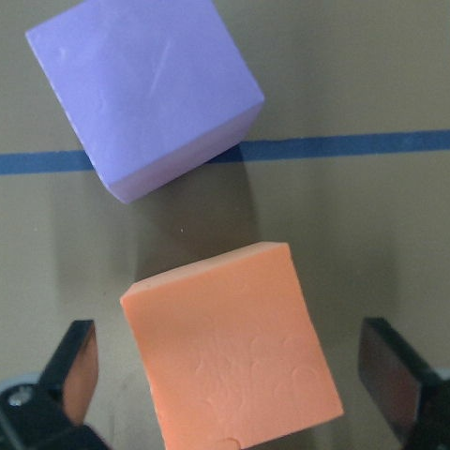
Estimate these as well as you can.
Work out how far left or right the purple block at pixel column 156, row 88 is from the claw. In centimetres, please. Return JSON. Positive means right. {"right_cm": -2.5}
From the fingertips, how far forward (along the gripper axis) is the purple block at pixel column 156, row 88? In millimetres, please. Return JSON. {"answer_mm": 7}
